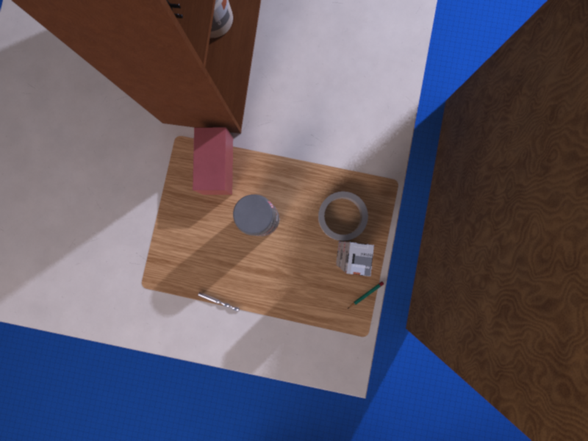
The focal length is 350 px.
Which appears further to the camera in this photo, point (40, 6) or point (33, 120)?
point (33, 120)

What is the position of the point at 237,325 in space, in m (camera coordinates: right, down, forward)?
(-0.116, 0.216, 0.727)

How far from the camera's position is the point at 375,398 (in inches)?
60.79

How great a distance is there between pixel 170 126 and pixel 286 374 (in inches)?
22.53

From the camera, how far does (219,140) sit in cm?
67.7

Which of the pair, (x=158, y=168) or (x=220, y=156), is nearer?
(x=220, y=156)

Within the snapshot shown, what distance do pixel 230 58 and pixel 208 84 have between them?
0.923ft

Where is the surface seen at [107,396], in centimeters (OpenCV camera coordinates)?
(-83.5, 78.9, 158.1)

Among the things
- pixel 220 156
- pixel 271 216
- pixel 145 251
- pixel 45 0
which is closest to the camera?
pixel 45 0

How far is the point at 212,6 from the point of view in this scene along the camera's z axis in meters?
0.473

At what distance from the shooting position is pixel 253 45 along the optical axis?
74.9 cm

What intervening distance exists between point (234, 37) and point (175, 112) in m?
0.228

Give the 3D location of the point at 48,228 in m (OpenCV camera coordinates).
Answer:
(-0.521, 0.018, 0.750)

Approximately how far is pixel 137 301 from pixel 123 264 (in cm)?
8.3

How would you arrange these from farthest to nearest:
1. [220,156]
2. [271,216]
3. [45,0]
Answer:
[220,156] > [271,216] > [45,0]

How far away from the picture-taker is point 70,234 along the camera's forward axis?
74.8cm

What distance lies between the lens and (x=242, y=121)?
74.4 centimetres

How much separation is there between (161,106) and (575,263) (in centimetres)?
82.6

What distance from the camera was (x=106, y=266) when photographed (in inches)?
29.22

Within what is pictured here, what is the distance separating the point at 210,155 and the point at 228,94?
159mm

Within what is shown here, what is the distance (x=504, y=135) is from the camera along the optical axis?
101.9 centimetres

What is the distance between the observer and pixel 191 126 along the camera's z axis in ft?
2.438

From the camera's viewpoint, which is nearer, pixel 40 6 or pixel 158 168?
pixel 40 6
